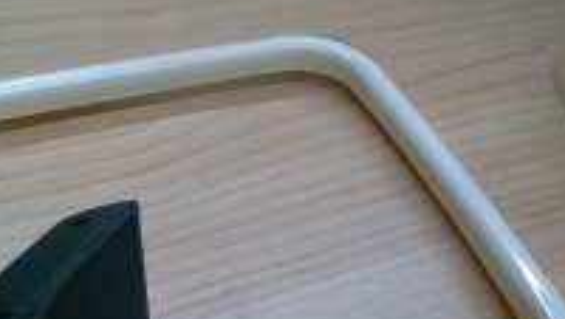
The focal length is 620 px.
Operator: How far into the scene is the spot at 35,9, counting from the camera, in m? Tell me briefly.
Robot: From the viewpoint of this photo, the spot at 35,9 is 0.245 m away.
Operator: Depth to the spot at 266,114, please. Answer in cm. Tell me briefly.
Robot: Relative to the camera, the spot at 266,114 sits at a depth of 20.8 cm.
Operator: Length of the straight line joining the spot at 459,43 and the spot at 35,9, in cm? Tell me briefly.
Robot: The 3D distance between the spot at 459,43 and the spot at 35,9 comes to 16.6 cm.
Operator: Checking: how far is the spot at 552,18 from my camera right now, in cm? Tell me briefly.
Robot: The z-distance from the camera to the spot at 552,18 is 26.6 cm.
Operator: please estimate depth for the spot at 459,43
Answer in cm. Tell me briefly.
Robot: The spot at 459,43 appears at a camera distance of 24.7 cm.
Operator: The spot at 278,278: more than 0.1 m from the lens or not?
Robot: Yes
